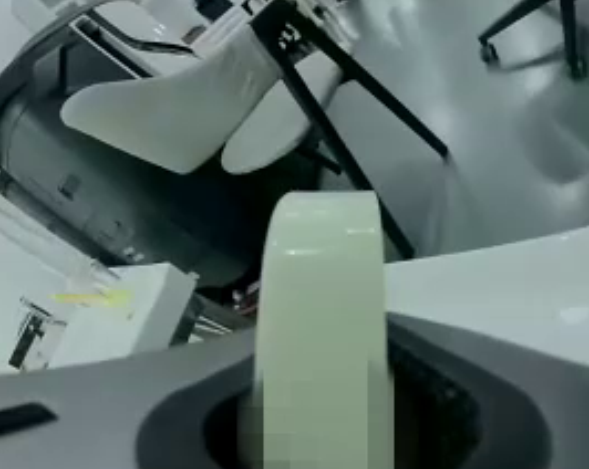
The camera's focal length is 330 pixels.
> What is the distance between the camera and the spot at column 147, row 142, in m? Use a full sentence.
The distance from the camera to the spot at column 147, row 142 is 0.625 m.
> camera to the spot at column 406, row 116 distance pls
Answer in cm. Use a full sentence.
The range from the camera to the spot at column 406, row 116 is 78.5 cm.
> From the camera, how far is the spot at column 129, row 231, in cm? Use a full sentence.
The camera is separated from the spot at column 129, row 231 by 100.1 cm.
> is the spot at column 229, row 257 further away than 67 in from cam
no
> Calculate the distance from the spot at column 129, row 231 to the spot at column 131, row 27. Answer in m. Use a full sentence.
The estimated distance from the spot at column 131, row 27 to the spot at column 129, row 231 is 0.655 m.
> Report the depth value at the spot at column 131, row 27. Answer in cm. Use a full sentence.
Looking through the camera, the spot at column 131, row 27 is about 93.6 cm away.
